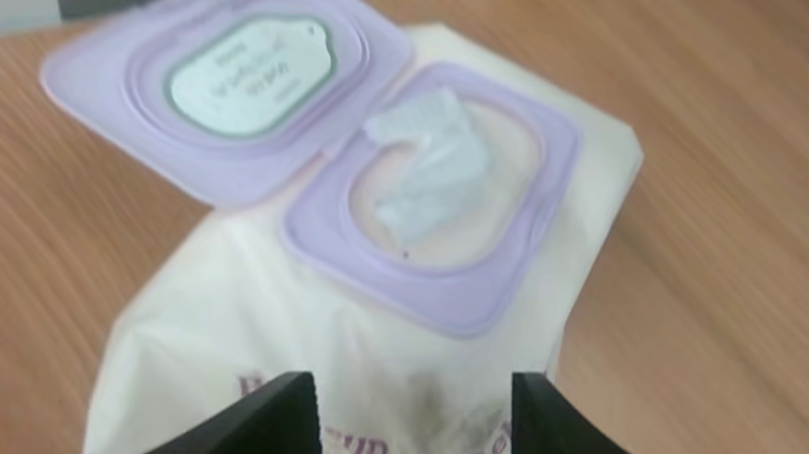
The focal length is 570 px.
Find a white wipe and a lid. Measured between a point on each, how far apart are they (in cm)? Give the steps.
White wipe: at (442, 184), depth ≈ 17.4 cm
Lid: at (223, 83), depth ≈ 17.3 cm
Offset across the image ≈ 7.4 cm
Depth offset = 17.4 − 17.3 = 0.1 cm
Total distance = √(offset across the image² + depth offset²) = √(7.4² + 0.1²) = 7.4 cm
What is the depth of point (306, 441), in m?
0.113
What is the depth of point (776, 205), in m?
0.365
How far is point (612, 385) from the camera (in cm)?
25.2
